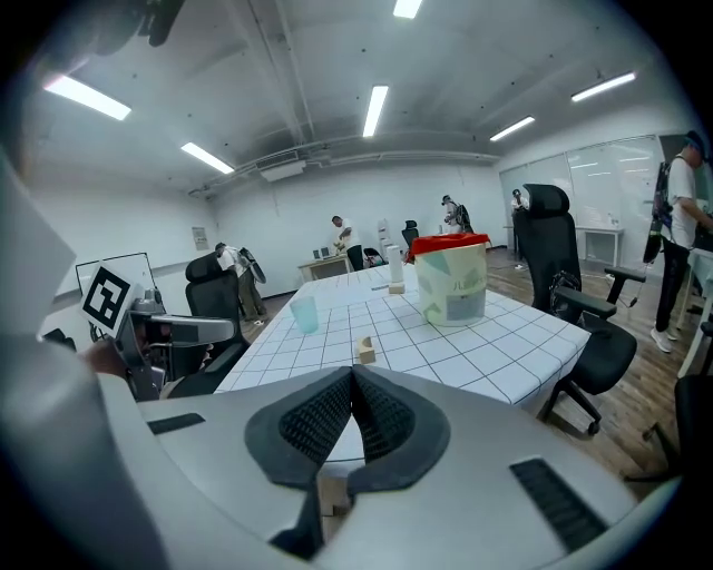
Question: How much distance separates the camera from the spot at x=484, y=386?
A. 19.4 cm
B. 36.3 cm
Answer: A

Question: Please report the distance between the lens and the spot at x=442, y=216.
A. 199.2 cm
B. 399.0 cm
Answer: B

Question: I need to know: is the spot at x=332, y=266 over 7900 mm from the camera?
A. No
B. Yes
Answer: A

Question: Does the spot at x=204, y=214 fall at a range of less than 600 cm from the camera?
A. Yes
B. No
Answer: A

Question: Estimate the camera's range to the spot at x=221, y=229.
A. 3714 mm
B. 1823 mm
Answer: A

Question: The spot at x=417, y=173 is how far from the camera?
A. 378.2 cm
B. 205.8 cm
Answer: A

